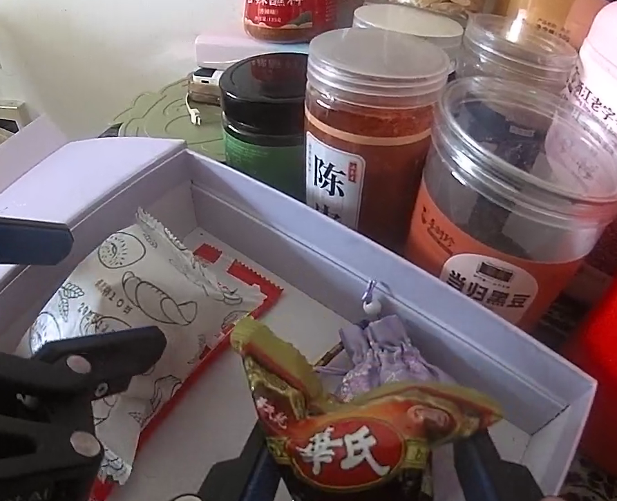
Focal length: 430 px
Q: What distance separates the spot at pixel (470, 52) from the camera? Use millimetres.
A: It's roughly 185 millimetres from the lens.
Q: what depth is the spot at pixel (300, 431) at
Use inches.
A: 3.7 inches.
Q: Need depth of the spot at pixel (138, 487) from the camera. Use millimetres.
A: Roughly 152 millimetres.
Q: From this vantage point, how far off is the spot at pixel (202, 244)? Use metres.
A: 0.241 metres or so.
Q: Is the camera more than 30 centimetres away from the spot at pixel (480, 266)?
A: nope
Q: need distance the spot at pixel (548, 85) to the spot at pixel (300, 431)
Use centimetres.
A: 18.9 centimetres
